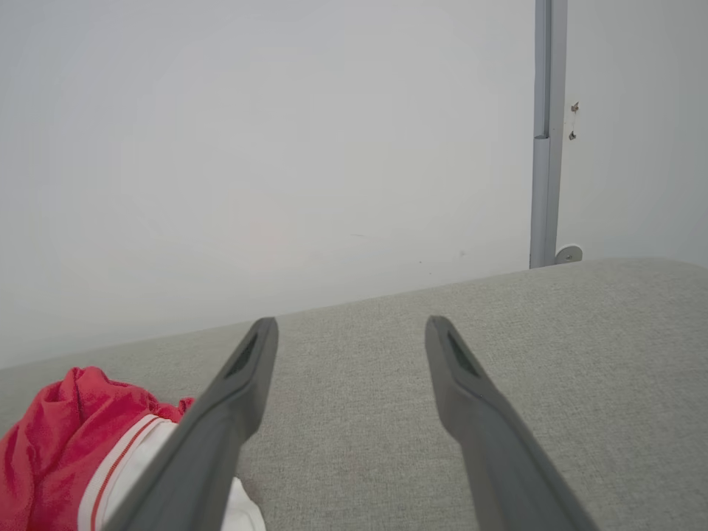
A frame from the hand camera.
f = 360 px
Point (x=185, y=512) — depth (centimetres)? Answer in JSON.
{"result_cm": 5.9}
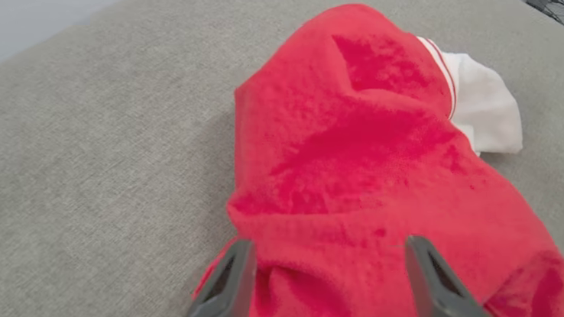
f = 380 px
Point (x=196, y=221) — depth (centimetres)? Answer in JSON.
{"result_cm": 22.4}
